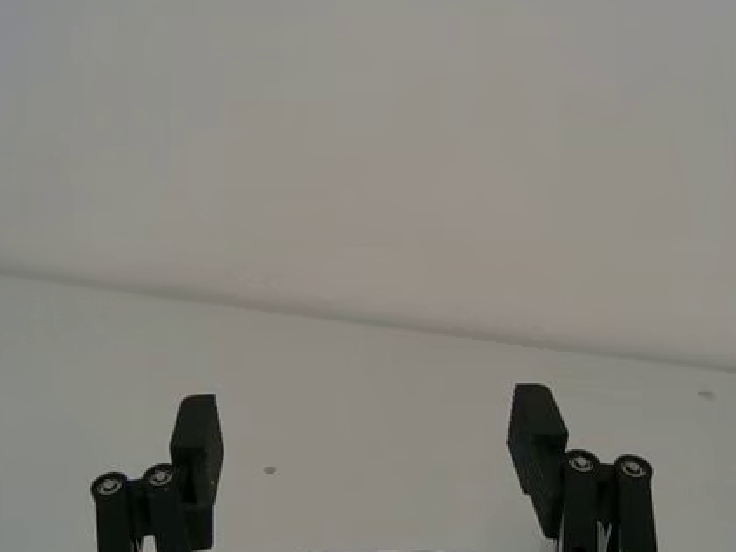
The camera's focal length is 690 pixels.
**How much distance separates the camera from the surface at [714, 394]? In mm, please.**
368mm

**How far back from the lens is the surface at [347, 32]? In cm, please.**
36.7cm

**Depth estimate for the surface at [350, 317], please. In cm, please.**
43.5cm

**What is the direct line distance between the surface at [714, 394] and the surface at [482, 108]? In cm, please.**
19.6cm

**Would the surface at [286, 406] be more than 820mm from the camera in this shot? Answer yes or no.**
no

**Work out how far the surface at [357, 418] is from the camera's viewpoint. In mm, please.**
347mm

